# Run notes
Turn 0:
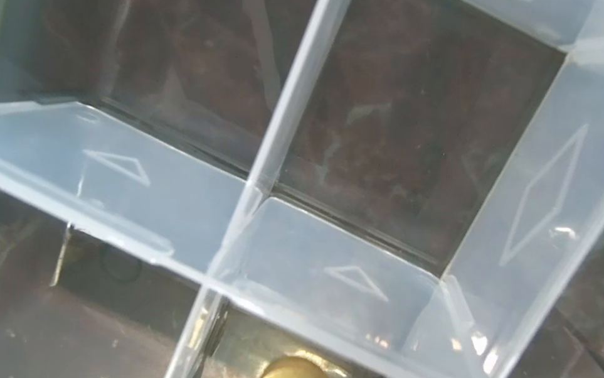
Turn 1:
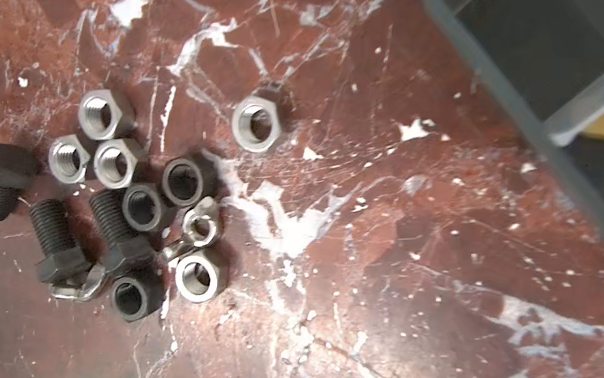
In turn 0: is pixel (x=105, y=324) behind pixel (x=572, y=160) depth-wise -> Yes
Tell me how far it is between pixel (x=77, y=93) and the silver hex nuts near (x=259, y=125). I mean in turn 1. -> Roughly 110 millimeters
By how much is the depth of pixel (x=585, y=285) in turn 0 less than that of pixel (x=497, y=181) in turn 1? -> 47 millimeters
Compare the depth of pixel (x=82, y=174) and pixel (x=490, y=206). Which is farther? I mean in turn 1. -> Pixel (x=82, y=174)
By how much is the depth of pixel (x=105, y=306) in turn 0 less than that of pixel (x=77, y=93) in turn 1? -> 85 millimeters
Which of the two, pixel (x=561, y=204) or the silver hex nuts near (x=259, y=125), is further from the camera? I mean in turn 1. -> The silver hex nuts near (x=259, y=125)
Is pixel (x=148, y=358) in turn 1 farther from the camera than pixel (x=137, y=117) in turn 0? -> Yes
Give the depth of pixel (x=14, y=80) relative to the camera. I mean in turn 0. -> Roughly 108 millimeters
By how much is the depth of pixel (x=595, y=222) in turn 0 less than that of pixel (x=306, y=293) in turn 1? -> 144 millimeters
